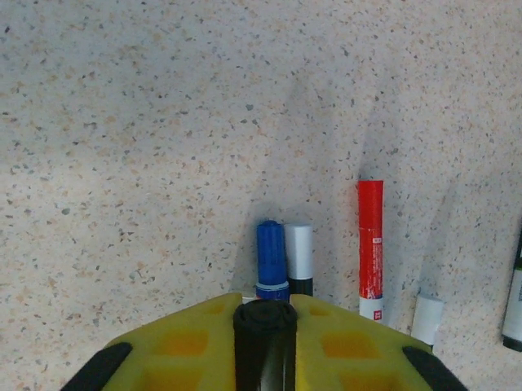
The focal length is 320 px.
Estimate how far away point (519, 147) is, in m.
0.269
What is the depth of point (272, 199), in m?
0.190
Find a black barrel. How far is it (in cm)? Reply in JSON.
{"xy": [265, 323], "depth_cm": 7.9}
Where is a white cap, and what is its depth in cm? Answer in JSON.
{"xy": [298, 234], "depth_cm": 18.1}
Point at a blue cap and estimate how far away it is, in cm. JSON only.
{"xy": [271, 262], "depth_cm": 17.5}
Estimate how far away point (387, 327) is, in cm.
7.0
